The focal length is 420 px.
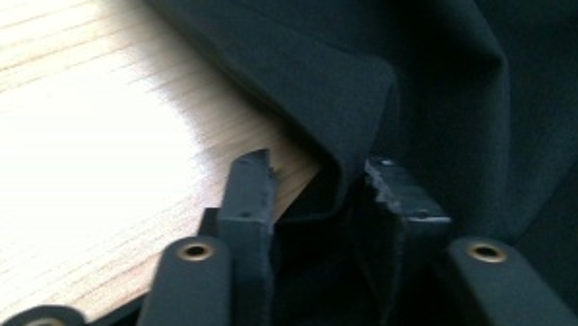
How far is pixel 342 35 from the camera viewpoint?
133mm

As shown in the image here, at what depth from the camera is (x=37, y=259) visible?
0.099 m

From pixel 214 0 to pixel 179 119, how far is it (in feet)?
0.109

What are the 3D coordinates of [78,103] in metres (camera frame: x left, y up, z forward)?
(0.057, 0.016, 0.113)

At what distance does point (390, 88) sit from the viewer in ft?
0.419

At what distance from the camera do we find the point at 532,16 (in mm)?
187

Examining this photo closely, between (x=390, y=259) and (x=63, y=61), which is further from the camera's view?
(x=63, y=61)

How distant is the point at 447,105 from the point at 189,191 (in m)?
0.091

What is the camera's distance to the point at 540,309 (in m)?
0.059

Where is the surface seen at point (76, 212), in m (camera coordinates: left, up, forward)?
(0.054, -0.013, 0.104)

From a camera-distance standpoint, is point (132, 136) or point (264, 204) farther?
point (132, 136)

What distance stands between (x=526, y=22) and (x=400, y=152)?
9.9 centimetres

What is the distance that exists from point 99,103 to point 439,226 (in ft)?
0.302

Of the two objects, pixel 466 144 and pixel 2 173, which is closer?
pixel 2 173

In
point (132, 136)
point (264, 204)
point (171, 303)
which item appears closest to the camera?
point (171, 303)

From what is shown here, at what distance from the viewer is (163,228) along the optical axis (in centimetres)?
10.9

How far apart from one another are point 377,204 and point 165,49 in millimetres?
74

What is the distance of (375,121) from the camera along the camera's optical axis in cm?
11.4

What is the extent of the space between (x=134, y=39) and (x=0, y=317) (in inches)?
3.20

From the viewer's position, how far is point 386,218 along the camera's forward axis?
8.3 cm

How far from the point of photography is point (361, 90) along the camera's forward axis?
4.62 inches

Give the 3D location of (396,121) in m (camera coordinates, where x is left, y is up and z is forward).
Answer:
(-0.033, 0.013, 0.132)

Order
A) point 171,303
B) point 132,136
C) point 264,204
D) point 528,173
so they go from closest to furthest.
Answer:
1. point 171,303
2. point 264,204
3. point 132,136
4. point 528,173
